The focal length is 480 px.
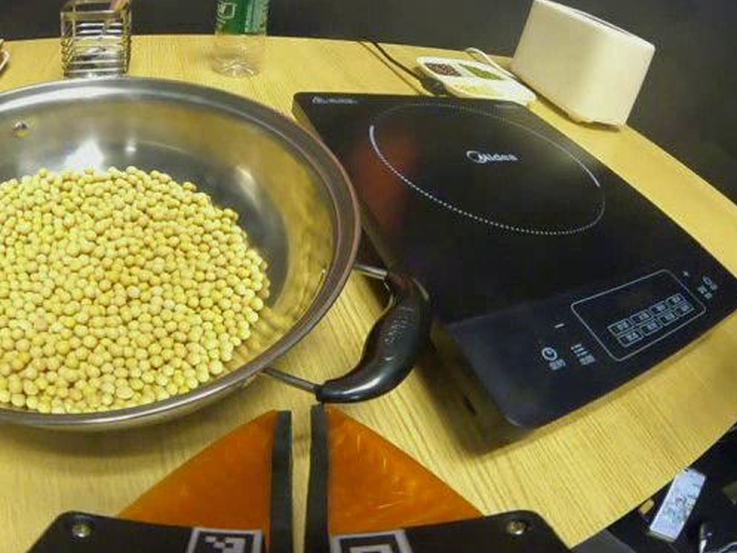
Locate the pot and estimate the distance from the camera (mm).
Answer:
[89,245], 231 mm

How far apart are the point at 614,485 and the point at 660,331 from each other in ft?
0.348

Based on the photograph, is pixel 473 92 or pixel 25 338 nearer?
pixel 25 338

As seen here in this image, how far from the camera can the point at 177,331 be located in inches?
8.39

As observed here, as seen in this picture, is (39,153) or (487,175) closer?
(39,153)

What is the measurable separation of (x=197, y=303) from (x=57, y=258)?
0.285 ft

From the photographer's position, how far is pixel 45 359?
178 millimetres

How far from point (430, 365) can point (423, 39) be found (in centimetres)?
82.8

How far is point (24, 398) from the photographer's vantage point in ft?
0.533

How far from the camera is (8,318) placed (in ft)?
0.603

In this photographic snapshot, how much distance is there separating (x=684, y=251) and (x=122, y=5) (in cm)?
57.3

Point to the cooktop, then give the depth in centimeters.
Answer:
(519, 234), 29.3 centimeters

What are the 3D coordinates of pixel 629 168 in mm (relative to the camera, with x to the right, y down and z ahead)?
(343, -137, 534)

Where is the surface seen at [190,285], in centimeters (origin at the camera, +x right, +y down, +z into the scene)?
(-9.1, 0.8, 23.4)

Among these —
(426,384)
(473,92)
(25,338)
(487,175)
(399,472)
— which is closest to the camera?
(399,472)

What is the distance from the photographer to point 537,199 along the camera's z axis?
0.331 meters

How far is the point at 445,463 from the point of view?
0.215 m

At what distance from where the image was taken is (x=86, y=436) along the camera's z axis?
0.177m

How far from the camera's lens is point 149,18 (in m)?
0.625
